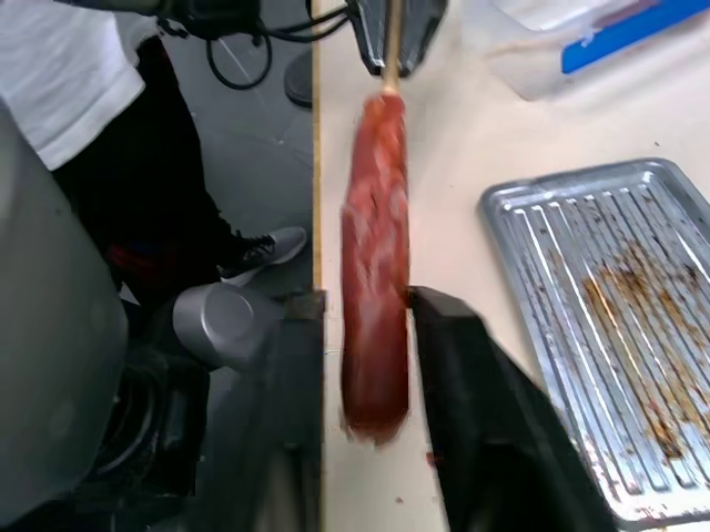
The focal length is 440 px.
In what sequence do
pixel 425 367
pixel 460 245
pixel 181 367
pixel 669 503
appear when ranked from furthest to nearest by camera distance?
pixel 181 367
pixel 460 245
pixel 669 503
pixel 425 367

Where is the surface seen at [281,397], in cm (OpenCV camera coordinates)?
(-1.0, 1.9, 6.4)

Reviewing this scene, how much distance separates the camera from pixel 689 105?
30.8cm

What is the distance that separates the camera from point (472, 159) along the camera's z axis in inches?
13.09

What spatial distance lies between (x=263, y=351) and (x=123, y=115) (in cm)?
54.9

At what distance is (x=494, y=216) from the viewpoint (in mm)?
292

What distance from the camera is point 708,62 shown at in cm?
32.6

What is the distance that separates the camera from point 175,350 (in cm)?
43.3

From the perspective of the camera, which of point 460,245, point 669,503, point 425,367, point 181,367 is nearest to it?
point 425,367

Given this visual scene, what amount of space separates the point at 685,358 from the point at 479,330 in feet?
0.70

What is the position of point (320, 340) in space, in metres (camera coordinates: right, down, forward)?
(-0.005, 0.013, 0.078)

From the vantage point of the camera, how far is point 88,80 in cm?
46.1

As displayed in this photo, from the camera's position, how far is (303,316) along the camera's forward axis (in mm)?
86

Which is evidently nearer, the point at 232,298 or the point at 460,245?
the point at 460,245

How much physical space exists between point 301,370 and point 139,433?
334mm

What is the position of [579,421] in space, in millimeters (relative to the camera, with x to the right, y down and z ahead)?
(117, 79, 218)

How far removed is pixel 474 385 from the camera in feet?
0.21

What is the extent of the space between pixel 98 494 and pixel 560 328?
35.4cm

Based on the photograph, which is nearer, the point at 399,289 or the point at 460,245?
the point at 399,289

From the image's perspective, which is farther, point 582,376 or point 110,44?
point 110,44

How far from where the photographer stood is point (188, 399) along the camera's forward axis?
38.7cm

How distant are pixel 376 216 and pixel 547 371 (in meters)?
0.18
